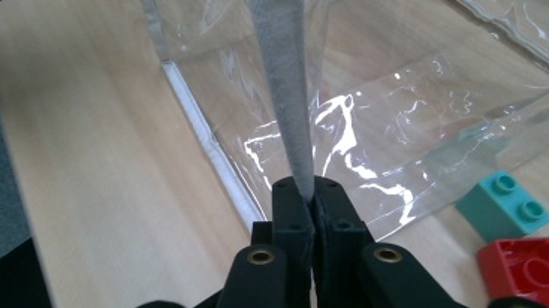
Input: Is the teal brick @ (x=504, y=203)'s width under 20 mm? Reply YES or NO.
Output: NO.
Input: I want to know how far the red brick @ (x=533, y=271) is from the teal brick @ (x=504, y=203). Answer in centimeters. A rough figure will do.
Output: About 4 cm.
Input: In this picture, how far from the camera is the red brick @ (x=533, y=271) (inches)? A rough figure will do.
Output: About 6 in.
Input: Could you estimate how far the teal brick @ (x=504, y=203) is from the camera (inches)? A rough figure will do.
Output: About 6 in.
